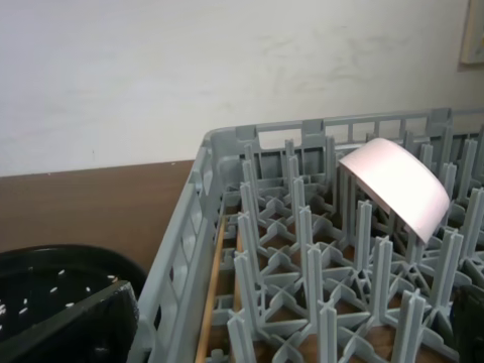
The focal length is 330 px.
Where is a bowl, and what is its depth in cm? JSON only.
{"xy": [398, 187], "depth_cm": 29.2}
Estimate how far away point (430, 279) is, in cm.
31.8
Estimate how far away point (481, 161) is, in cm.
47.3
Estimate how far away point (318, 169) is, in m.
0.51
